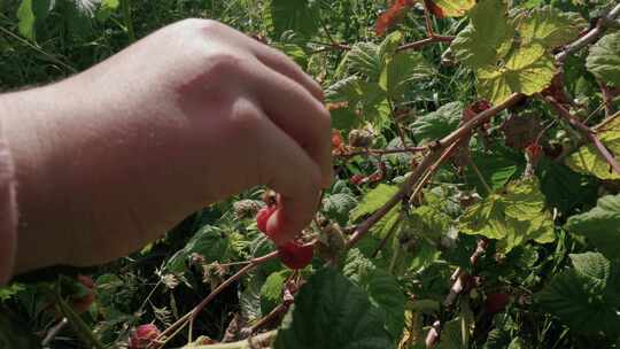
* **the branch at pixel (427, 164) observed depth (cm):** 65
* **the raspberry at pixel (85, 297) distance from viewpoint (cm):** 62
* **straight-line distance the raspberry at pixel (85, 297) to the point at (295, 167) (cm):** 17
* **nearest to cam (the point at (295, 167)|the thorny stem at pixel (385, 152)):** point at (295, 167)
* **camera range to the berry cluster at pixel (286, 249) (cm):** 61
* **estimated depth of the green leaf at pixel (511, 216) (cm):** 65
